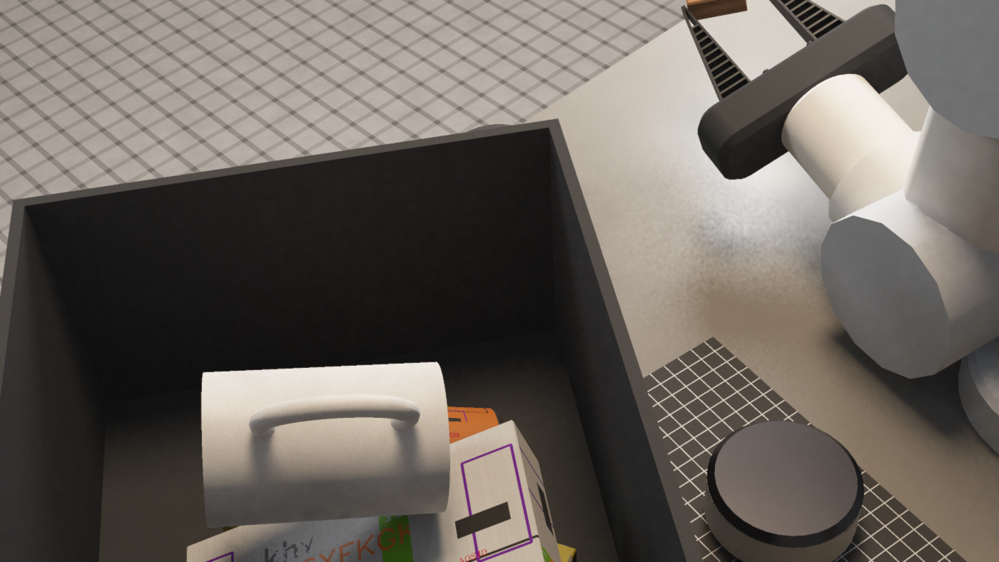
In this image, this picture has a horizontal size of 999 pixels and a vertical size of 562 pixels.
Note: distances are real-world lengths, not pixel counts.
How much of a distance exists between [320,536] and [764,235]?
15.49 inches

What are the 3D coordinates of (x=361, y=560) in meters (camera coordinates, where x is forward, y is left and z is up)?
(0.651, 0.068, -0.139)

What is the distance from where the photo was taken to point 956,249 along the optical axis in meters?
0.73

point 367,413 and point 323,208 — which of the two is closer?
point 367,413

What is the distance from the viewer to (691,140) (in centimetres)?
97.8

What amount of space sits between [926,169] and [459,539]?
33.4 cm

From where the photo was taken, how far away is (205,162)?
2330 mm

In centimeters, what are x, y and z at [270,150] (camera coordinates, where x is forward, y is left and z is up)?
(234.2, 40.8, 23.2)

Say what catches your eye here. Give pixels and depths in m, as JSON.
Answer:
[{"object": "mug", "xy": [324, 454], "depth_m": 0.596}]

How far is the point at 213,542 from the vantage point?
0.70 meters

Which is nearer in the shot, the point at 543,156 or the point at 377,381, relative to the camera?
the point at 377,381

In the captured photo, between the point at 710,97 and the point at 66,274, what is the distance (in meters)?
0.51

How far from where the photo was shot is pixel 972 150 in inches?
27.65

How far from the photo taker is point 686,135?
983 mm

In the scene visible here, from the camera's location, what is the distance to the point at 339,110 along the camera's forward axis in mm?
2413

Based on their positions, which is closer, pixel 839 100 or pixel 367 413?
pixel 367 413

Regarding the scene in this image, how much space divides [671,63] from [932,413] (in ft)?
1.25

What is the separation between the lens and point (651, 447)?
0.57 metres
